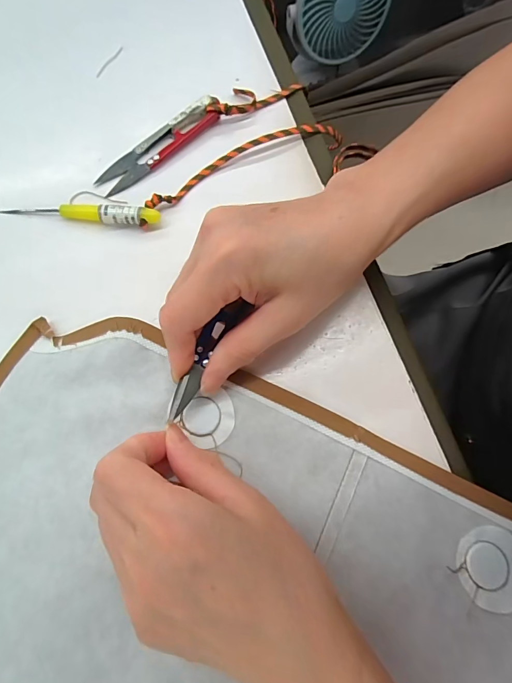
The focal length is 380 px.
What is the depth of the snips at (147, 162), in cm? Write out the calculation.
Endpoints: (95, 186), (214, 97)
Real size ≈ 10.2 cm
Size in the image = √((214 − 95)² + (186 − 97)²) = 149 px
Distance = focal length × real size ÷ size in the image = 380 × 10.2 ÷ 149 = 26.0 cm
